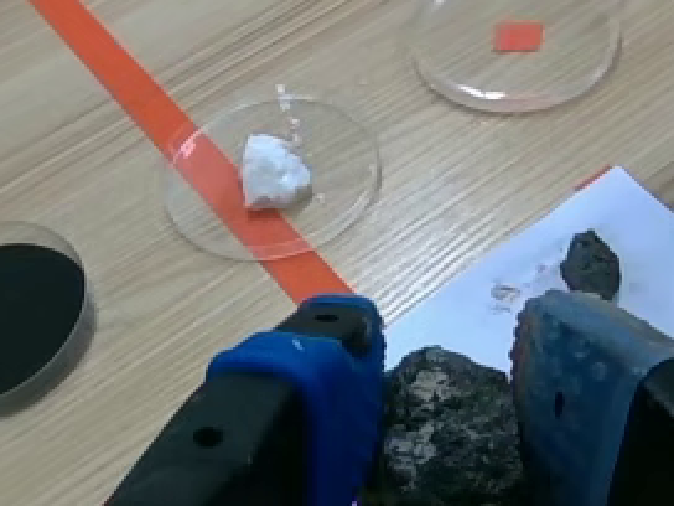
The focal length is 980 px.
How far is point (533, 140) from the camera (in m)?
0.403
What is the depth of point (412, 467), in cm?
13.6
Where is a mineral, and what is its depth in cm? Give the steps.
Position in the image: (452, 484)
Opposite edges: (367, 478), (526, 478)
Size in the image = 526 - 367 = 159 px
True size ~ 2.2 cm
Depth = focal length * true size / size in the image = 980 * 2.2 / 159 = 13.6 cm
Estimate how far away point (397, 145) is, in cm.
41.1
